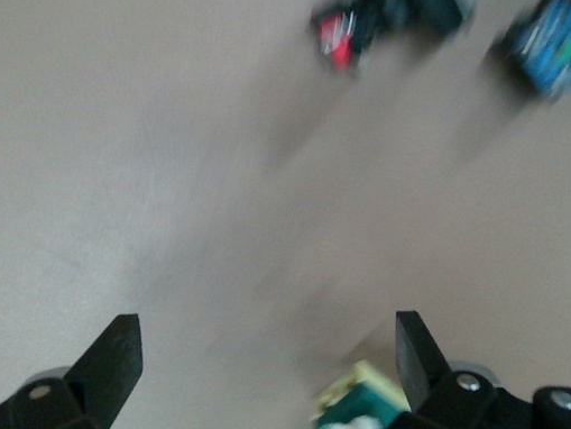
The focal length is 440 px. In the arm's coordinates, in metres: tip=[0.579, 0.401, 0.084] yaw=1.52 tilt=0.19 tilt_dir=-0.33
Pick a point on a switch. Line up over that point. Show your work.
Switch: pixel (362, 408)
Where the gripper would land: (283, 229)
Offset right in the picture: about 0.044 m
Offset up in the picture: about -0.101 m
Picture right, in the arm's axes = (cos(yaw), sin(yaw)) = (cos(1.52), sin(1.52)) = (0.051, 0.999)
Picture up, in the arm's axes = (-sin(yaw), cos(yaw)) = (-0.999, 0.051)
Move = offset right * picture right + offset up * picture up = 0.044 * (0.051, 0.999) + (-0.101) * (-0.999, 0.051) = (0.103, 0.039) m
New position = tip + move = (0.579, 0.401) + (0.103, 0.039) = (0.682, 0.440) m
Distance to move = sqrt(0.103^2 + 0.039^2) = 0.110 m
Lined up before the move (within 0.02 m)? 0.110 >= 0.02, so no
